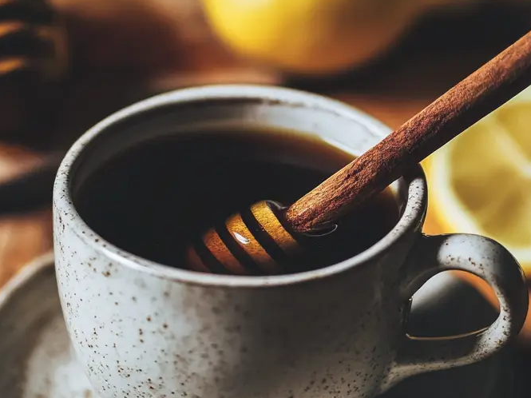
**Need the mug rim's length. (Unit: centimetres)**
8.7 centimeters

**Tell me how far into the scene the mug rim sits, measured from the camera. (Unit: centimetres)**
32.0 centimeters

